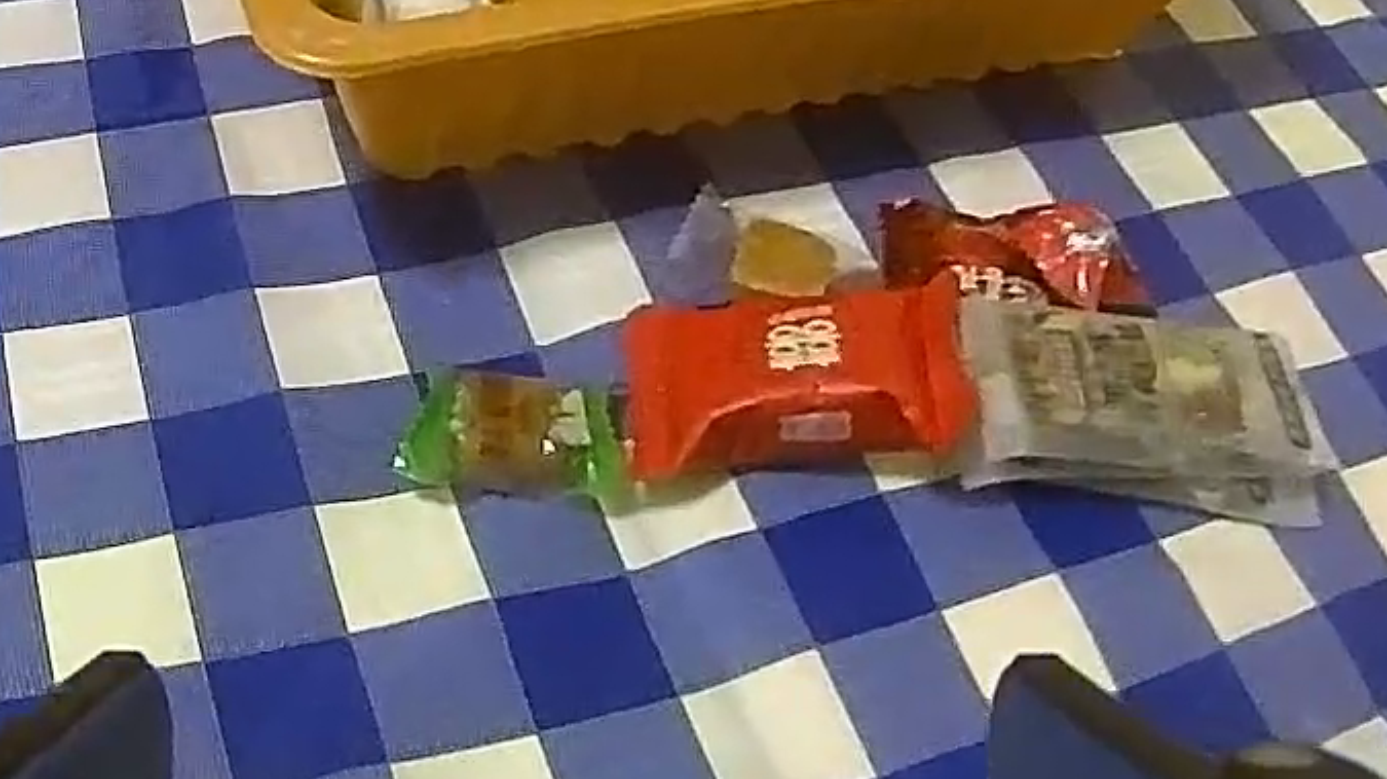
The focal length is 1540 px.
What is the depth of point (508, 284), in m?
0.333
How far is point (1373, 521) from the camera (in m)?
0.313
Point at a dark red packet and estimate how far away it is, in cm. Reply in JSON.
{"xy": [1016, 253], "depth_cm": 33.0}
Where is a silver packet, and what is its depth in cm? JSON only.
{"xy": [1149, 403], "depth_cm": 30.0}
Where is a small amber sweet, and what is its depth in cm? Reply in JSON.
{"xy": [790, 253], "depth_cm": 33.2}
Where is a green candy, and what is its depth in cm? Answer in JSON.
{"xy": [512, 434], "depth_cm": 29.2}
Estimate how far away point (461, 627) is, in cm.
27.9
